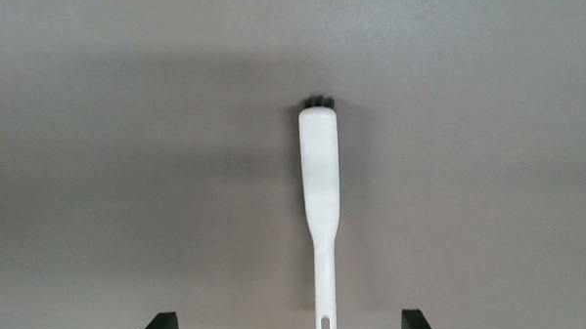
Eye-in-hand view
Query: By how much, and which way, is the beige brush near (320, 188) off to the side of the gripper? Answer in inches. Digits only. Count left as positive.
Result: -0.7
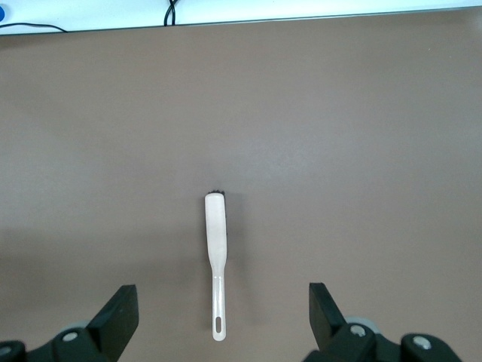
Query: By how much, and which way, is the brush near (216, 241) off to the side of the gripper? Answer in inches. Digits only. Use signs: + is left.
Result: 1.5
